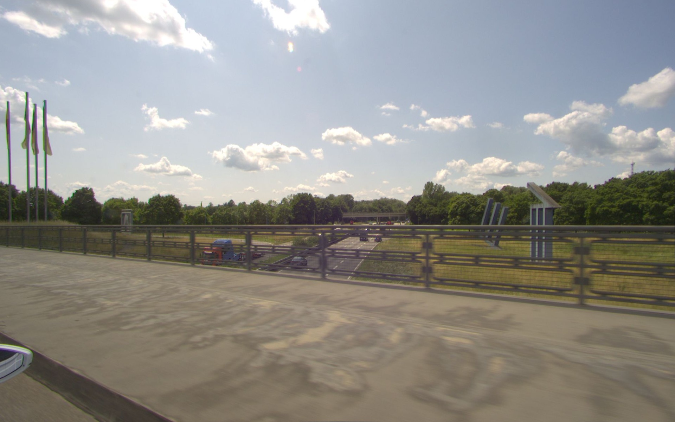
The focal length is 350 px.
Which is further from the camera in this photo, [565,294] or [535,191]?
[535,191]

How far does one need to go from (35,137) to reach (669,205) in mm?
123728

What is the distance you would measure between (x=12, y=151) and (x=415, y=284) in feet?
216

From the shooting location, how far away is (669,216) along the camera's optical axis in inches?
2949

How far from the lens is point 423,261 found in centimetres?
589

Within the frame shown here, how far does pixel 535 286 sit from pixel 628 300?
15056 millimetres

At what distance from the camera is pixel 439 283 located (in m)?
38.1

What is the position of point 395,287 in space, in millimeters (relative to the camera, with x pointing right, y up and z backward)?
(6219, -7241, -37297)

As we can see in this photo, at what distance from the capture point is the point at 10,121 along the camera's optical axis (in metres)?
55.4

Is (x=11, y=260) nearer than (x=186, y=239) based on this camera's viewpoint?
No

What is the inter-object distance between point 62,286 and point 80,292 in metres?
1.02

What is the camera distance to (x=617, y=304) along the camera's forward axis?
74.3ft

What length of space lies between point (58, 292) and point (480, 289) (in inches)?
1497

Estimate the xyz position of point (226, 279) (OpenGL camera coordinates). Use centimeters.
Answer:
(-225, -120, -698)

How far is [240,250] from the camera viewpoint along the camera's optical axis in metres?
8.47

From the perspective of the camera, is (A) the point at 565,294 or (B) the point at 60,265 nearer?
(B) the point at 60,265

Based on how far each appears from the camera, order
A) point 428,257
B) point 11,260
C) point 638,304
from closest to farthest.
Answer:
point 428,257
point 11,260
point 638,304

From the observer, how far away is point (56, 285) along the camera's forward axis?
669 cm

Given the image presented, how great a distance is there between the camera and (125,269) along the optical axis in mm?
8399

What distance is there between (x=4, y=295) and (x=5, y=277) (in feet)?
8.22

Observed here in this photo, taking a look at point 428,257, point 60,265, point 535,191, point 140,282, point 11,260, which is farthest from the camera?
point 535,191

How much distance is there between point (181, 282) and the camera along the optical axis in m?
6.78

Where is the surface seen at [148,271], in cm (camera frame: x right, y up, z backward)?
(-445, -123, -812)
